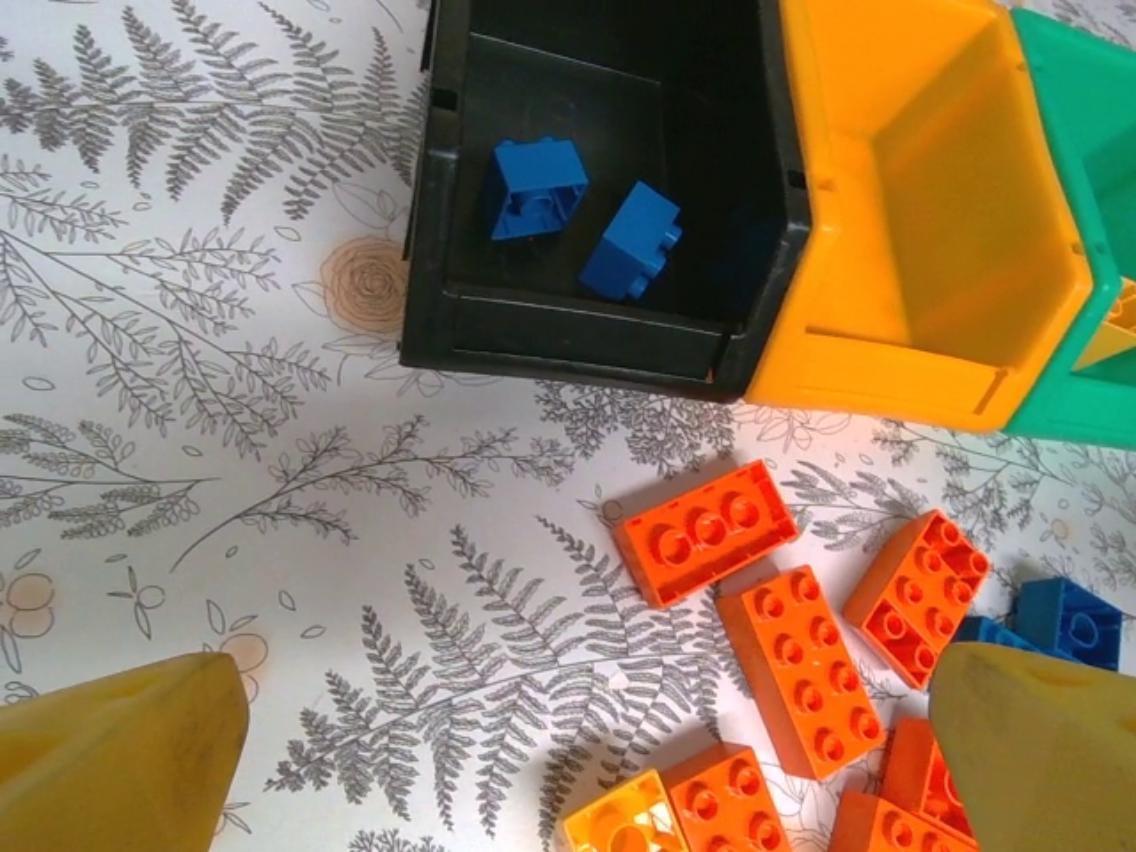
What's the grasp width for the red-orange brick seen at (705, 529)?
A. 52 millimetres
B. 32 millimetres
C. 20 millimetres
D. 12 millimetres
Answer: B
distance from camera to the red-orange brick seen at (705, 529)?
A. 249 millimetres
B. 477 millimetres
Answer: A
